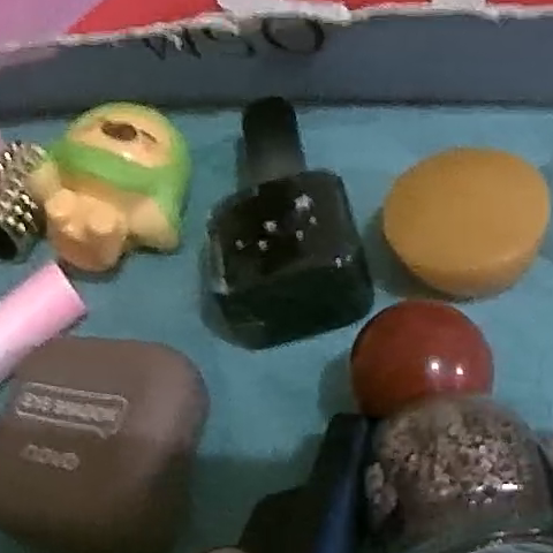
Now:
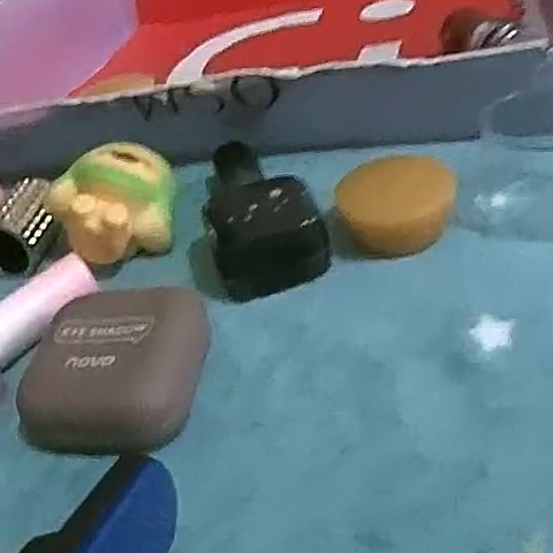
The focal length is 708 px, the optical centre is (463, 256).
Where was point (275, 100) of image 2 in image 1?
[322, 47]
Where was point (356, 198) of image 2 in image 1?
[410, 220]
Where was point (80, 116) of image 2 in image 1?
[86, 54]
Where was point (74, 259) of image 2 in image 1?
[54, 272]
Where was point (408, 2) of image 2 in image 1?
out of view
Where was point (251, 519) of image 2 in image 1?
out of view
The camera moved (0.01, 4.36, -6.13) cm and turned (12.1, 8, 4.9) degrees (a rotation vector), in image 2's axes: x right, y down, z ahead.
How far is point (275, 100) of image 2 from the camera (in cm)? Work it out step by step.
Match in image 1: (322, 47)
Lens distortion: too large to triangulate
Depth by eye ~ 24.7 cm
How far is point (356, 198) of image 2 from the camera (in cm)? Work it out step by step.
Match in image 1: (410, 220)
Lens distortion: small
Without the rotation = (410, 220) rotated by (-12.1, -8, -4.9) degrees = (311, 381)
Shift in y = 381 - 198 = 183 px
Pixels from centre = 381 - 256 = 125 px
Depth = (focal length * move down - pixels from centre * move ahead) / shift = (708 * 4.36 - 125 * (-6.13)) / 183 = (3086.88 - (-766.25)) / 183 = 3853.13 / 183 = 21.1 cm
